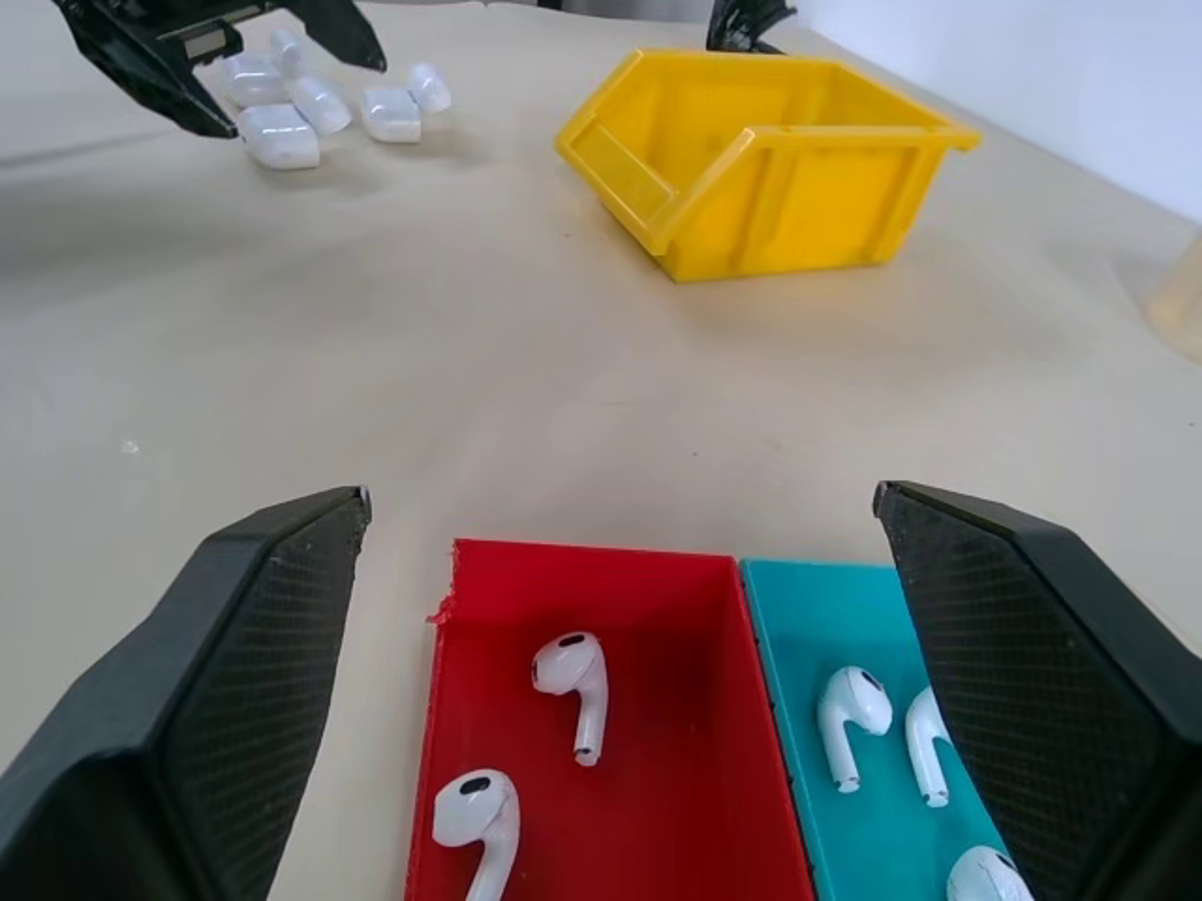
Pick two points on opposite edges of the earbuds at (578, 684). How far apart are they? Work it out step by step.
Actual size ≈ 2.7 cm
Edges: (553, 640), (604, 730)
Size in the image = √((604 - 553)² + (730 - 640)²) = 103 px
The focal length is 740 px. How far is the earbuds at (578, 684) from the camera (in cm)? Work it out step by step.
Distance from the camera = focal length × actual size / size in the image = 740 × 2.7 / 103 = 19.4 cm
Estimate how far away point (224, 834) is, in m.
0.062
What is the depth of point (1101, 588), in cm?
6.7
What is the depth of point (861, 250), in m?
0.402
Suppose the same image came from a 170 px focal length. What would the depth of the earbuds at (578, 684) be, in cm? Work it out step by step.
Distance from the camera = focal length × actual size / size in the image = 170 × 2.7 / 103 = 4.5 cm
